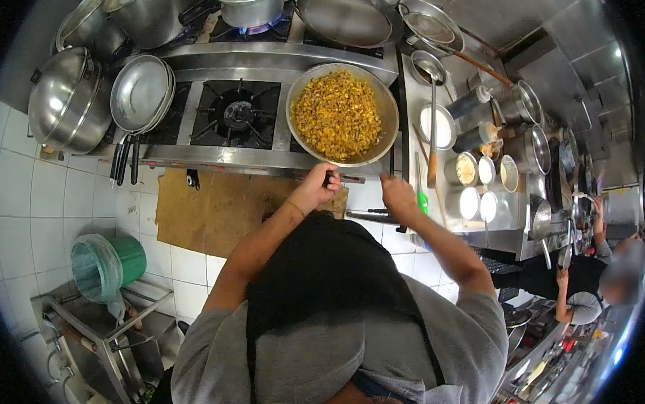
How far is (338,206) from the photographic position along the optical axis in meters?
1.39

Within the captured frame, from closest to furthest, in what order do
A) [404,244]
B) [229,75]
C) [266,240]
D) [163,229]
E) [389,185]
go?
[266,240]
[389,185]
[229,75]
[163,229]
[404,244]

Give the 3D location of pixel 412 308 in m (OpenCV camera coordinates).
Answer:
(0.116, 0.139, 0.249)

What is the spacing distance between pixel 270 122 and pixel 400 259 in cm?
128.7

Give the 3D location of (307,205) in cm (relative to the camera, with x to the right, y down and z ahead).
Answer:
(-3.4, 0.7, 50.0)

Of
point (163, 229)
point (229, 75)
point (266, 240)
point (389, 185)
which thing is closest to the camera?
point (266, 240)

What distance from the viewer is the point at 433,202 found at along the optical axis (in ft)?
2.32

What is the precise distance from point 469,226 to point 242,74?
1022 mm

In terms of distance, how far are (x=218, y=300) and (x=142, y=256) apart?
1.33 meters

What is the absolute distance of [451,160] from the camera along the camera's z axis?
711 millimetres

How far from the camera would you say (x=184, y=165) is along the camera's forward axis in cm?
73.3

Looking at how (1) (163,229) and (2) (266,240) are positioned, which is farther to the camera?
(1) (163,229)

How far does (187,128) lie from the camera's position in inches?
25.15

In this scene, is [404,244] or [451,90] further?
[404,244]

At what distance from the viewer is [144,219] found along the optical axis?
111.1 centimetres

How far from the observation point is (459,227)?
69.8 cm

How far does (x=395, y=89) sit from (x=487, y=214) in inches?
22.53

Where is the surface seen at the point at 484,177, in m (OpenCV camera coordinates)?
(0.589, -0.079, 0.650)

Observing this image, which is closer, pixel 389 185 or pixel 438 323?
pixel 438 323

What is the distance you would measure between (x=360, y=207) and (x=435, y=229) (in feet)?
3.20

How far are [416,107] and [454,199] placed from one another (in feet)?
1.17

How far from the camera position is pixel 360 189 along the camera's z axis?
143.9cm

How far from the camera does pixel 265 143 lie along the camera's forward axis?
69.8cm
